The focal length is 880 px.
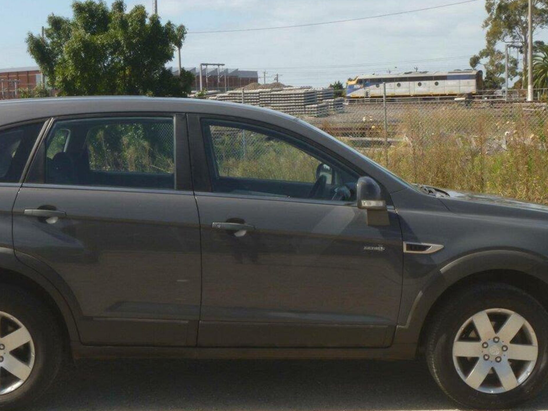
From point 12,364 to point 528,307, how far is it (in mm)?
2993

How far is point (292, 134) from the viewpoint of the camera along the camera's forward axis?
5277mm

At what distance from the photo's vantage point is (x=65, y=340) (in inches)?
204

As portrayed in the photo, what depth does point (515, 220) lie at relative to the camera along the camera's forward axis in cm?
526

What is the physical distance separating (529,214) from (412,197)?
2.41 feet

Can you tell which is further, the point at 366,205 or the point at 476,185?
the point at 476,185

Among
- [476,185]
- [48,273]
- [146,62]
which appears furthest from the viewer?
[146,62]

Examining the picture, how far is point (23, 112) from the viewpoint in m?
5.18

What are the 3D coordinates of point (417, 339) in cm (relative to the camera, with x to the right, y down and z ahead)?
(83, 78, 517)

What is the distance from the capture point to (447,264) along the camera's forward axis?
5.08 metres

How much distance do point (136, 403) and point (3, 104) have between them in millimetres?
1982

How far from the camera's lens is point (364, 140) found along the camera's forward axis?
16.1 metres

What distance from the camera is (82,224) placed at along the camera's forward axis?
16.3 feet

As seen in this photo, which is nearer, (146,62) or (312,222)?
(312,222)

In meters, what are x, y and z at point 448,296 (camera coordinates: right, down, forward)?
(1.02, 0.53, 5.20)

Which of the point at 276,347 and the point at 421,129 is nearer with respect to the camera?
the point at 276,347

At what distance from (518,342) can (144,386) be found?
7.75ft

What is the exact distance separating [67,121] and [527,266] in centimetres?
280

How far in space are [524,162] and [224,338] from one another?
31.2ft

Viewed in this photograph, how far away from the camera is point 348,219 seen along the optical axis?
5.08m

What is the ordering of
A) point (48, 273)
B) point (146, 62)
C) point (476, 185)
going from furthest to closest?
point (146, 62) > point (476, 185) > point (48, 273)

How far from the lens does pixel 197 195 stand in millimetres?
5084

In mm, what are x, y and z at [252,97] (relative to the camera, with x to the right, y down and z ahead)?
(-615, -3091, 25440)
